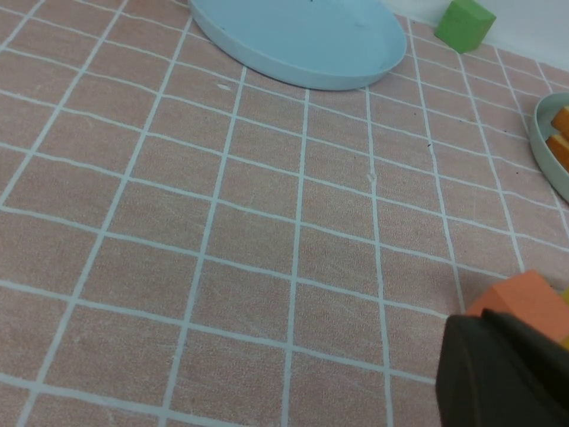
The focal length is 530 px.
Please tell me the depth of pixel (288, 54) as seen from the camera. 40.0 cm.
How far is pixel (83, 369) from me, looking through this camera? 20.2 cm.
What is the distance between the camera and pixel (76, 326)? 21.3 cm.
Estimate the camera's range to pixel (471, 203). 35.1 cm.
What's the camera's distance to pixel (125, 212)? 25.9 cm.
Depth check: which is nearer the camera, pixel (267, 132) or pixel (283, 407)? Pixel (283, 407).
